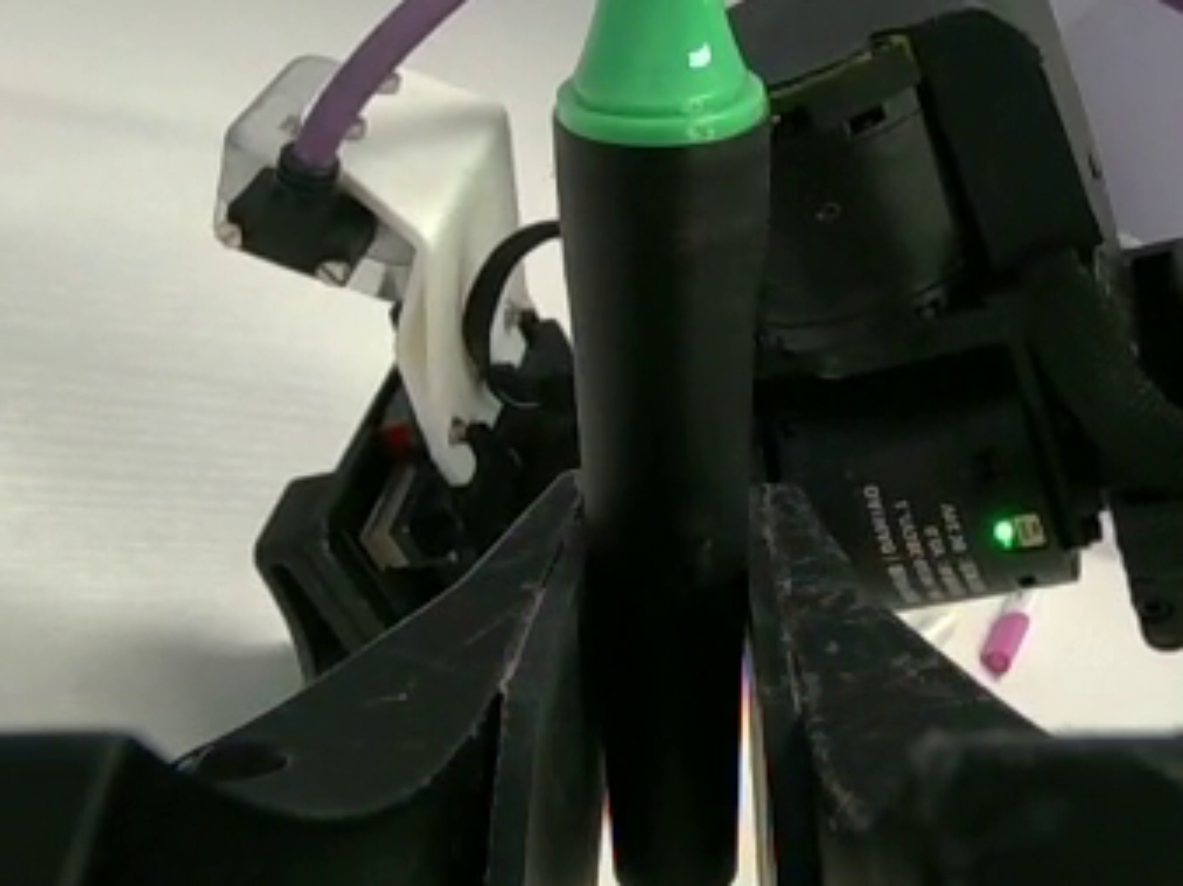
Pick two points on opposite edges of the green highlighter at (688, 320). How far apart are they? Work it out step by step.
True span ≈ 1.5 cm
Endpoints: (572, 320), (754, 320)
Span in the image = 754 − 572 = 182 px
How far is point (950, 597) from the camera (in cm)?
25.0
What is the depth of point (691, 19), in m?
0.100
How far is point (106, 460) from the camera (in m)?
0.361
